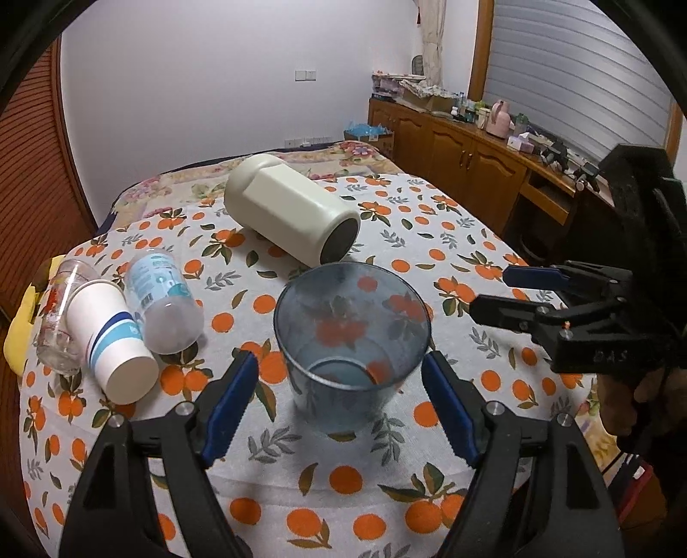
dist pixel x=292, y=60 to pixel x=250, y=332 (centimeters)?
approximately 215.8cm
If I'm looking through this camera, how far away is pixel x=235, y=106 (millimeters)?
approximately 1539mm
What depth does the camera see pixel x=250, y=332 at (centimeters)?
approximately 20.9cm
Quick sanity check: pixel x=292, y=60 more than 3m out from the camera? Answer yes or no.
no
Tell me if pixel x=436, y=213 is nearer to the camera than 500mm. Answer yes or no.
yes
